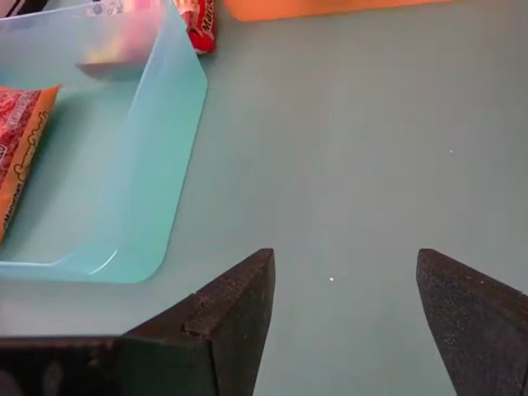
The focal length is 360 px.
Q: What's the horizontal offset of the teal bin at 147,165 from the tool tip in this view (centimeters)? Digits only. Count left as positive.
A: 10.4
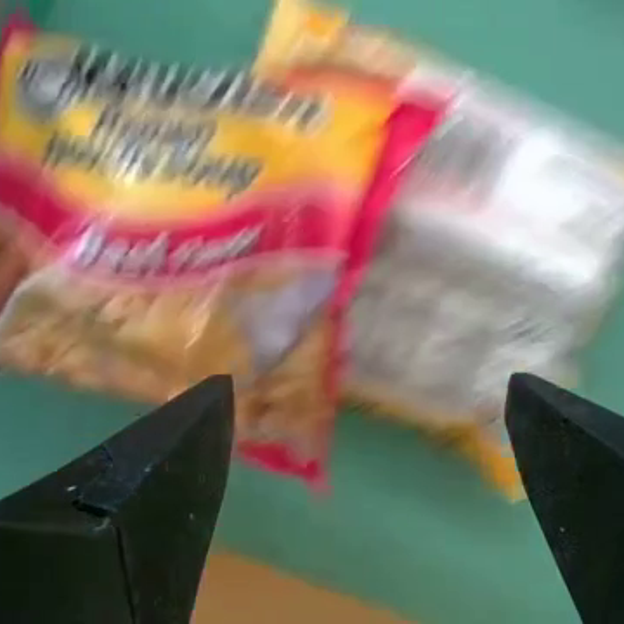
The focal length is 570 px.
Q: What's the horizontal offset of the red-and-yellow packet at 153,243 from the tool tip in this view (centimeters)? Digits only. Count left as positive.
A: 5.6
